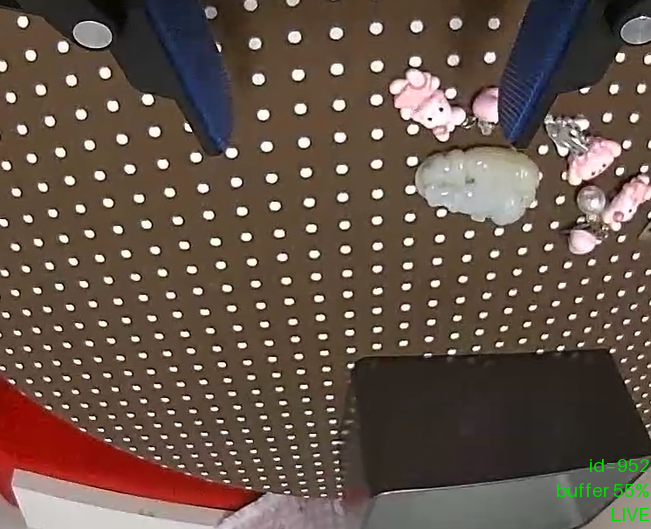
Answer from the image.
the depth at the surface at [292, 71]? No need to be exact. 16 centimeters
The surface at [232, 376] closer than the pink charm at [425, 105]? no
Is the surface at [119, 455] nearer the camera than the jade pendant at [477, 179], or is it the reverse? the jade pendant at [477, 179]
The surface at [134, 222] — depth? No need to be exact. 19 centimeters
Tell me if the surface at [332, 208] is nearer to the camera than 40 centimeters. yes
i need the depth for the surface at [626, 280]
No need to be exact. 23 centimeters
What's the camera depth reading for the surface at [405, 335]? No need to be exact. 24 centimeters
